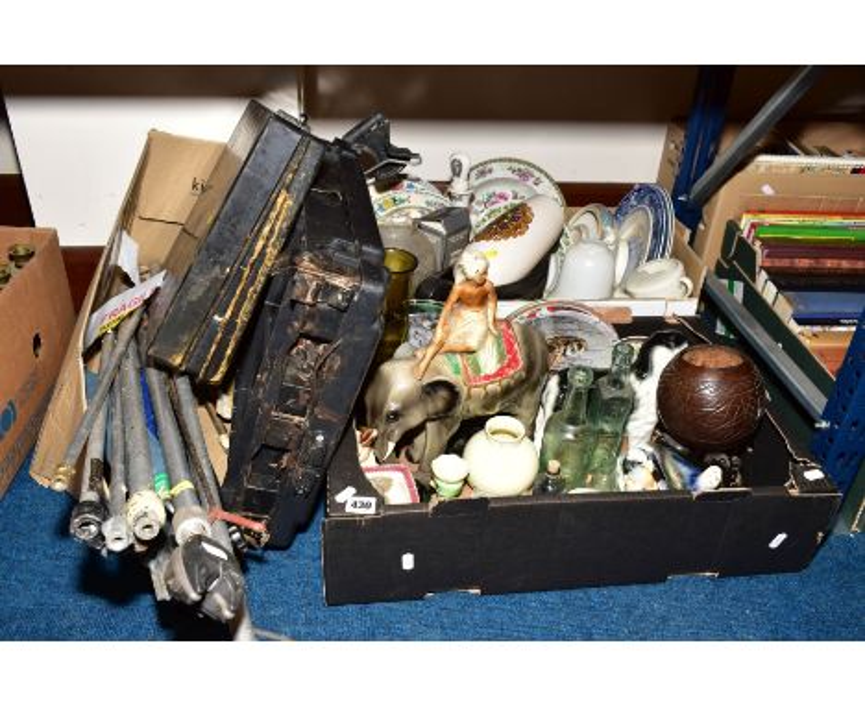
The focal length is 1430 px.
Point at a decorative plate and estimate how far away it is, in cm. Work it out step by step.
Location: (570, 333)
Endpoints: (518, 309), (610, 355)
Span in pixels = √((610 − 518)² + (355 − 309)²) = 103 px
Real span ≈ 13.1 cm
Depth = focal length × real span / span in pixels = 1430 × 13.1 / 103 = 181.9 cm
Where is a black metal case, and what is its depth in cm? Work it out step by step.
Location: (307, 353)
Endpoints: (270, 542), (355, 158)
Span in pixels = √((355 − 270)² + (542 − 158)²) = 393 px
Real span ≈ 42.1 cm
Depth = focal length × real span / span in pixels = 1430 × 42.1 / 393 = 153.2 cm
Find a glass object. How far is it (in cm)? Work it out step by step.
Location: (609, 420)
Endpoints: (597, 488), (623, 342)
Span in pixels = √((623 − 597)² + (488 − 342)²) = 148 px
Real span ≈ 17.4 cm
Depth = focal length × real span / span in pixels = 1430 × 17.4 / 148 = 168.1 cm
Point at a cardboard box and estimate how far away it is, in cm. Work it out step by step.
Location: (573, 529)
Endpoints: (322, 551), (836, 507)
Span in pixels = √((836 − 322)² + (551 − 507)²) = 516 px
Real span ≈ 58.6 cm
Depth = focal length × real span / span in pixels = 1430 × 58.6 / 516 = 162.4 cm
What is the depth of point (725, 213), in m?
2.06
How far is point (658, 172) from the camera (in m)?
2.27
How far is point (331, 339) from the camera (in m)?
1.50
